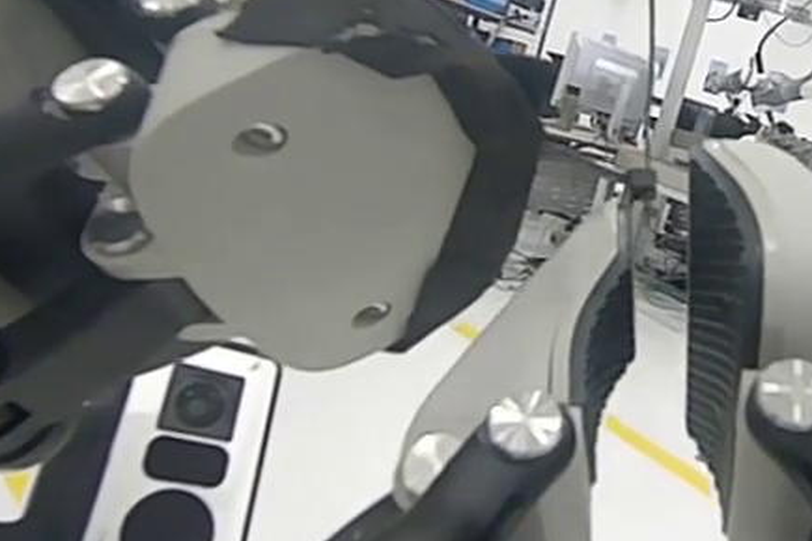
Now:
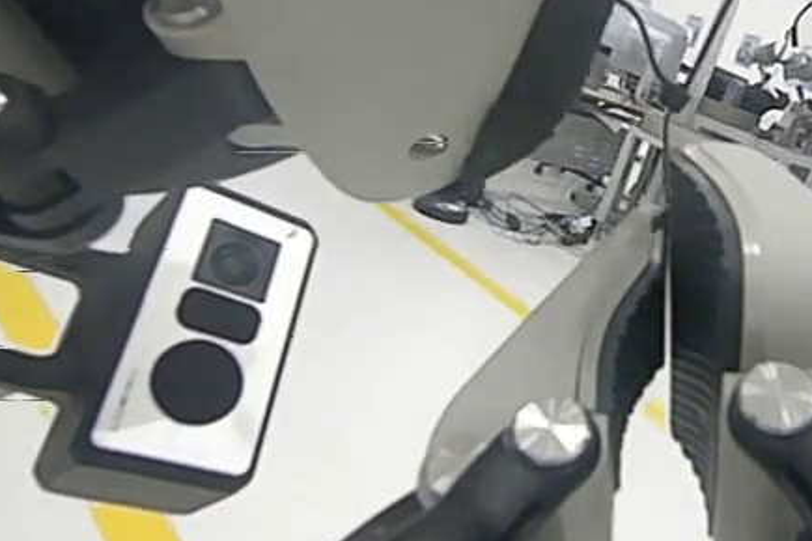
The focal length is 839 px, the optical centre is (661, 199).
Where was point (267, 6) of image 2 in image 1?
[199, 232]
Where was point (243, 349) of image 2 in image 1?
[212, 492]
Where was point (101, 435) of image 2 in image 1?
out of view
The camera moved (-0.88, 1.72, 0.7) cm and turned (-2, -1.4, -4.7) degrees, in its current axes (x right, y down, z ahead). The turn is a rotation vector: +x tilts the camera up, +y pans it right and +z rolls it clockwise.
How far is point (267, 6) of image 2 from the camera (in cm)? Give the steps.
Same point in image 1: (199, 232)
Lens distortion: small
Without the rotation = (199, 232) rotated by (2, 1.4, 4.7) degrees = (225, 166)
Shift in y = 166 − 6 = 160 px
Pixels from centre = 166 − 199 = -33 px
Depth = (focal length × move down − pixels from centre × move ahead) ÷ shift = (839 × 1.72 − (-33) × 0.7) ÷ 160 = (1443.08 − (-23.1)) ÷ 160 = 1466.18 ÷ 160 = 9.2 cm
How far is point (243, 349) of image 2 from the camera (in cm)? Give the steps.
Same point in image 1: (212, 492)
Lens distortion: small
Without the rotation = (212, 492) rotated by (2, 1.4, 4.7) degrees = (222, 420)
Shift in y = 420 − 349 = 71 px
Pixels from centre = 420 − 199 = 221 px
Depth = (focal length × move down − pixels from centre × move ahead) ÷ shift = (839 × 1.72 − 221 × 0.7) ÷ 71 = (1443.08 − 154.7) ÷ 71 = 1288.38 ÷ 71 = 18.1 cm
